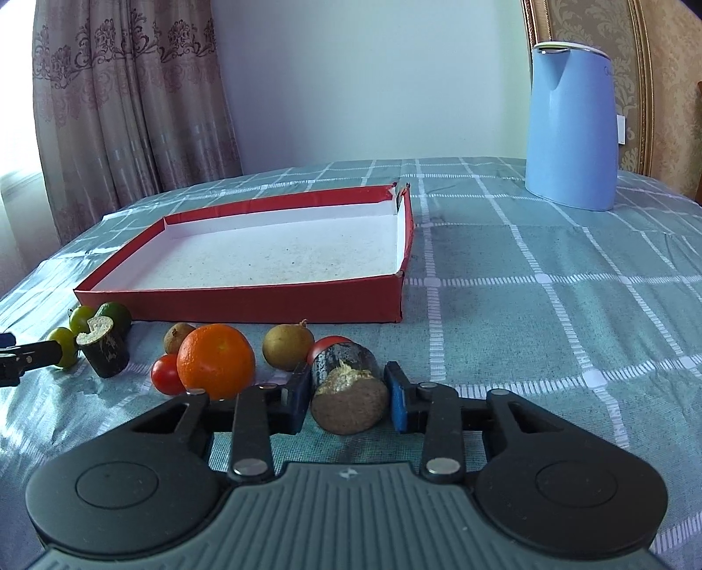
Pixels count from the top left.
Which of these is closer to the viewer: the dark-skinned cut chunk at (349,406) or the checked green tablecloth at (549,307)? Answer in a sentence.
Looking at the dark-skinned cut chunk at (349,406) and the checked green tablecloth at (549,307), the camera sits closer to the dark-skinned cut chunk.
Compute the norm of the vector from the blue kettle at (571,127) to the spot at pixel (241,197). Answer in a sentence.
The real-world distance between the blue kettle at (571,127) and the spot at pixel (241,197) is approximately 52.0 cm.
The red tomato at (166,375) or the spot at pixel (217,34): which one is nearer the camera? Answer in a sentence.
Of the two, the red tomato at (166,375) and the spot at pixel (217,34), the one nearest the camera is the red tomato at (166,375).
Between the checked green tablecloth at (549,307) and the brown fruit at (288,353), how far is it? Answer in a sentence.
Between the brown fruit at (288,353) and the checked green tablecloth at (549,307), the distance is 17.6 cm.
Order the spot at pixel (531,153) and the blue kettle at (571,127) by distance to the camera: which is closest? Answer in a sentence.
Looking at the spot at pixel (531,153) and the blue kettle at (571,127), what sits nearer the lens is the blue kettle at (571,127).
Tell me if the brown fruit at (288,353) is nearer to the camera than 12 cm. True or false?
False.
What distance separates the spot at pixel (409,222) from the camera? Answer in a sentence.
From where the picture was taken, the spot at pixel (409,222) is about 26.0 cm away.
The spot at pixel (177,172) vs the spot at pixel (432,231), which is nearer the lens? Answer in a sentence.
Weighing the spot at pixel (177,172) against the spot at pixel (432,231) for camera distance, the nearer is the spot at pixel (432,231).
